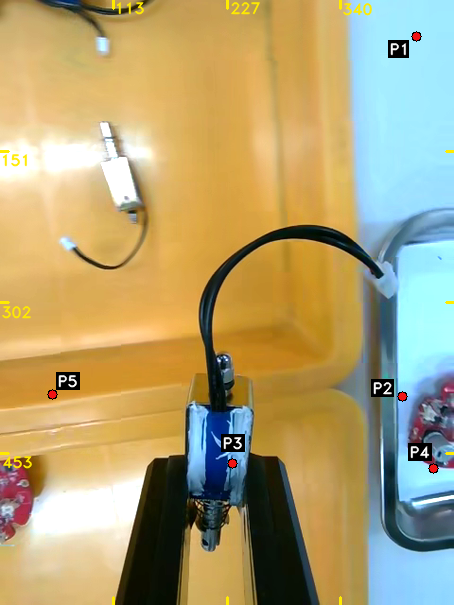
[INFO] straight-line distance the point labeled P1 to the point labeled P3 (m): 0.285
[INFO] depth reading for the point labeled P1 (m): 0.238
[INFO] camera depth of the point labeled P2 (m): 0.285
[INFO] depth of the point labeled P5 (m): 0.202
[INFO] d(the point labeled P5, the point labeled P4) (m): 0.299
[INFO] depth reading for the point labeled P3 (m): 0.090
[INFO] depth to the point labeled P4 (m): 0.301
